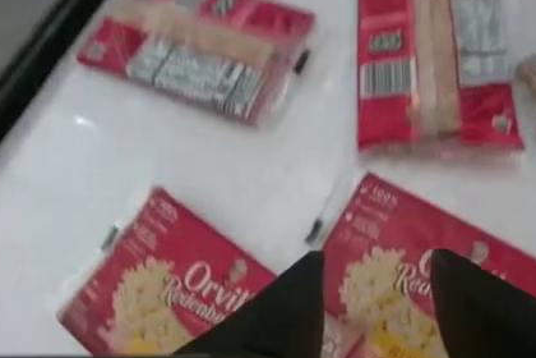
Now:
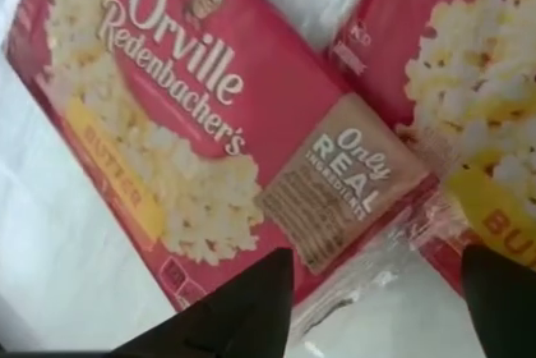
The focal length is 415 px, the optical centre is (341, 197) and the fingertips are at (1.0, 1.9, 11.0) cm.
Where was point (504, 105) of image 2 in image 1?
[384, 298]
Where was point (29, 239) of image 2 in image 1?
out of view
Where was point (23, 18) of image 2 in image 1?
[89, 292]
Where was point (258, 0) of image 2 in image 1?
[266, 271]
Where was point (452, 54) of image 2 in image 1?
[358, 282]
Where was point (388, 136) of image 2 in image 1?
[338, 321]
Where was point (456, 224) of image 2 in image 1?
[376, 357]
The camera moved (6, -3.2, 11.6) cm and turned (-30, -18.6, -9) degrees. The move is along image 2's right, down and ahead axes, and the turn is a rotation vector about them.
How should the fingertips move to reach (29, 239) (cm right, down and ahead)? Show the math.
In image 1: out of view, so can't triangulate
Estimated depth ≈ 18.9 cm
Right of the camera ≈ -14.4 cm
Down from the camera ≈ 2.0 cm
Offset = (right, down, depth) - fingertips = (-14.4, 2.0, 18.9) - (1.0, 1.9, 11.0) = (-15.4, 0.1, 7.9) cm
If I closed now, would that point be between the fingertips? no
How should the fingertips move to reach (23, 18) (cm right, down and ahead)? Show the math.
In image 1: (89, 292)
Lens distortion: small
Without the rotation = (89, 292) rotated by (30, 18.6, 9) degrees = (250, 42)
Shift in x = 250 - 23 = 227 px
Pixels from centre = 250 - 341 = -91 px
Depth = (focal length * move right - pixels from centre * move ahead) / shift = (415 * 6 - (-91) * 11.6) / 227 = (2490 - (-1055.6)) / 227 = 3545.6 / 227 = 15.6 cm
Right of the camera ≈ -12.1 cm
Down from the camera ≈ -6.8 cm
Offset = (right, down, depth) - fingertips = (-12.1, -6.8, 15.6) - (1.0, 1.9, 11.0) = (-13.1, -8.7, 4.6) cm
If I closed now, would that point be between the fingertips? no
